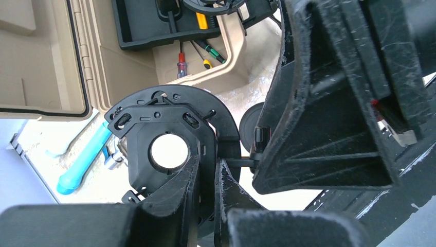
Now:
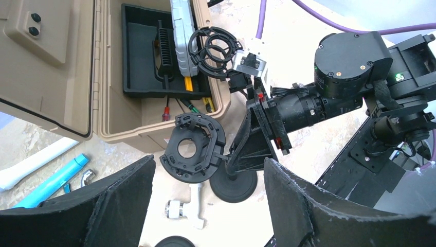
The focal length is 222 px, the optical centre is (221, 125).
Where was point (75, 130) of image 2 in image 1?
[69, 111]
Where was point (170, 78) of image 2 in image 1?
[177, 15]
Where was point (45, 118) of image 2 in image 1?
[22, 111]
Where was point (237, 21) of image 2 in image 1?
out of view
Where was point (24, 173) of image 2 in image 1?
[68, 139]
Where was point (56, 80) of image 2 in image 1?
[36, 53]
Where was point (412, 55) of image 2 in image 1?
moved
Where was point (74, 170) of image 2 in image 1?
[106, 133]
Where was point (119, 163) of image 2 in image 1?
hidden
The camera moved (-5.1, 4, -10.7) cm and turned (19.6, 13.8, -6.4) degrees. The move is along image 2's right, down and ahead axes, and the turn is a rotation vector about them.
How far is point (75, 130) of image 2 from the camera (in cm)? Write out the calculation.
Match in image 1: (69, 111)
Lens distortion: small
Corrected for the turn = (69, 111) rotated by (-19.6, -13.8, 6.4) degrees = (-35, 169)
Parallax in x = -35 - 75 = -110 px
Pixels from centre = -35 - 221 = -256 px
Depth = (focal length × move right - pixels from centre × move ahead) / parallax = (222 × (-5.1) - (-256) × (-10.7)) / (-110) = (-1132.2 - 2739.2) / (-110) = -3871.4 / (-110) = 35.2 cm
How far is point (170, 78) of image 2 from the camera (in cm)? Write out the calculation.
Match in image 1: (177, 15)
Lens distortion: small
Corrected for the turn = (177, 15) rotated by (-19.6, -13.8, 6.4) degrees = (134, 88)
Parallax in x = 134 - 170 = -36 px
Pixels from centre = 134 - 221 = -87 px
Depth = (focal length × move right - pixels from centre × move ahead) / parallax = (222 × (-5.1) - (-87) × (-10.7)) / (-36) = (-1132.2 - 930.9) / (-36) = -2063.1 / (-36) = 57.3 cm
